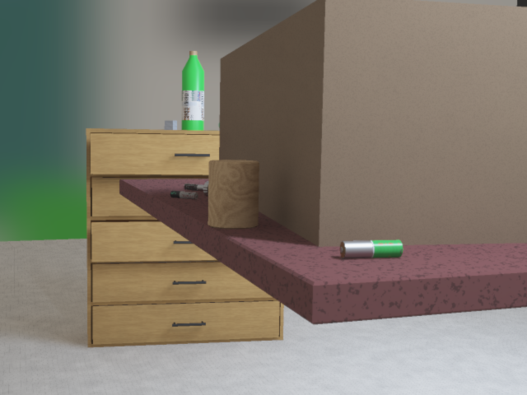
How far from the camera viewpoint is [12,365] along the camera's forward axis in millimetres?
2454

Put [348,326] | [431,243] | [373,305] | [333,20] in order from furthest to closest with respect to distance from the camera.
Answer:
[348,326], [431,243], [333,20], [373,305]

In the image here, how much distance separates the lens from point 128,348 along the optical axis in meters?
2.668

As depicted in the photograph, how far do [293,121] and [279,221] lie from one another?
12.1cm

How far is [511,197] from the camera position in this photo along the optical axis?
661 millimetres

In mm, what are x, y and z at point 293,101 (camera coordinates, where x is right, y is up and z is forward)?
(31, 97, 711)

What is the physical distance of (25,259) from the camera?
171.97 inches

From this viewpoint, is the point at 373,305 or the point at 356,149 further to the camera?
the point at 356,149

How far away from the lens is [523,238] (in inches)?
26.28

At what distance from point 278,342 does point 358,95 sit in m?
2.257

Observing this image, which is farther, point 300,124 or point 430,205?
point 300,124

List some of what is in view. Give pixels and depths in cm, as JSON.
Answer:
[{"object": "battery", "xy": [184, 195], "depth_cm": 101.1}]

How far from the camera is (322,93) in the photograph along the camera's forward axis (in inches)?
24.15

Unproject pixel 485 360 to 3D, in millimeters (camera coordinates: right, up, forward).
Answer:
(825, -608, 2603)

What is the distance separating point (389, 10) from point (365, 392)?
184.2 centimetres

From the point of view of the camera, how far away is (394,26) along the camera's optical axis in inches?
24.38

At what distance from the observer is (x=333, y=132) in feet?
2.025

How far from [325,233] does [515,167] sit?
0.194 metres
